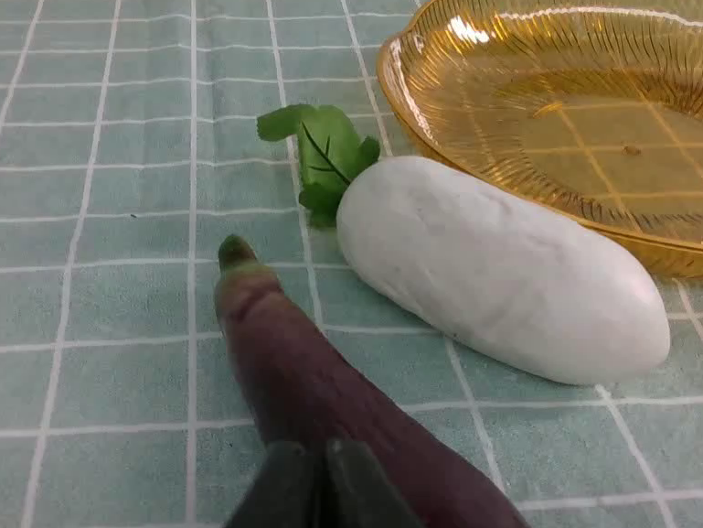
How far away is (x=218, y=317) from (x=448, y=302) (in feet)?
0.259

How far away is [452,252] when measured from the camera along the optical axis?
10.97 inches

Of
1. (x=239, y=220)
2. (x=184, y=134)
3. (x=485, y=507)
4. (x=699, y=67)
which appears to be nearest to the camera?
(x=485, y=507)

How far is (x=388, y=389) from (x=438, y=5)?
0.228 meters

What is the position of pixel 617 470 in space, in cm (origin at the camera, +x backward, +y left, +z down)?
(-26.3, -8.3, 6.5)

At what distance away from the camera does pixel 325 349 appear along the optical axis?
241 millimetres

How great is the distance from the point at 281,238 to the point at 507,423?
0.405ft

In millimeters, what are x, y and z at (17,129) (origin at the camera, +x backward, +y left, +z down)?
(-391, 160, -64)

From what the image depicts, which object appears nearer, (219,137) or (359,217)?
(359,217)

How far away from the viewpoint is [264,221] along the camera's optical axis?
35.1 centimetres

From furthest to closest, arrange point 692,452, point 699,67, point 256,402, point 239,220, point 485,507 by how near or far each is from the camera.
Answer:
point 699,67
point 239,220
point 692,452
point 256,402
point 485,507

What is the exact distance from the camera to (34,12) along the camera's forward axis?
0.484 m

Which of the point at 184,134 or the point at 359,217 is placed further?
the point at 184,134

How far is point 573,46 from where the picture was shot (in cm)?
46.5

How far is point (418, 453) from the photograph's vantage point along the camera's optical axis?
207 mm

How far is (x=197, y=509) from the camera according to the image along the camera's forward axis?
240 mm

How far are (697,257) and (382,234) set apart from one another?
0.112 m

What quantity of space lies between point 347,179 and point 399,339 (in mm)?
70

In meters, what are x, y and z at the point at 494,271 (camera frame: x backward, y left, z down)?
(-0.272, -0.046, 0.002)

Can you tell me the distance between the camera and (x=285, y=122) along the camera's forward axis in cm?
33.1

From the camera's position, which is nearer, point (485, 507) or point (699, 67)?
point (485, 507)

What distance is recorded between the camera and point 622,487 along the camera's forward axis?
0.259 meters

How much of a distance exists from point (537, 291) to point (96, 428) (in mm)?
148
